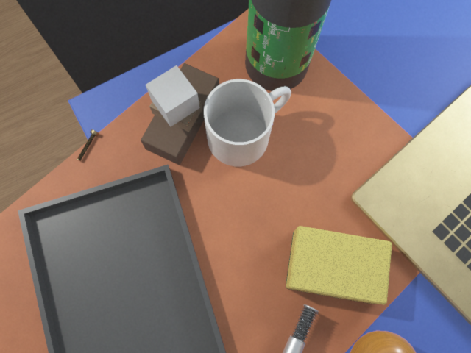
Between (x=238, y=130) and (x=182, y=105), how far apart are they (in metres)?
0.113

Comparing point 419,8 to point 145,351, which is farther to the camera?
point 419,8

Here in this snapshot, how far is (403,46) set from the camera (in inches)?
25.97

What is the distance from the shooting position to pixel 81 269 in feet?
1.875

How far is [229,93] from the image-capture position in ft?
1.884

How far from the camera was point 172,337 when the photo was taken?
0.553 meters

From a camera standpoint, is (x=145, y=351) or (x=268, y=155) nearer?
(x=145, y=351)

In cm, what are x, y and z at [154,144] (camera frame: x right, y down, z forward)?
(-9.9, -3.9, 57.6)

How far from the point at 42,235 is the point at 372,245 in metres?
0.402

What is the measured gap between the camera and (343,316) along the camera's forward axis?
22.21 inches

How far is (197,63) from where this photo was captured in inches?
25.51

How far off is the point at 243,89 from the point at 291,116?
96 millimetres

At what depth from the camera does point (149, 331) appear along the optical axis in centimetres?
55.4

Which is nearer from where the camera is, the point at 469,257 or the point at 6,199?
the point at 469,257

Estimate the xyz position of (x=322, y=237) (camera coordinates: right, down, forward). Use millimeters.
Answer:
(102, 72, 548)

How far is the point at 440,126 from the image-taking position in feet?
2.020

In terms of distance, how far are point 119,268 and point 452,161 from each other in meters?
0.443
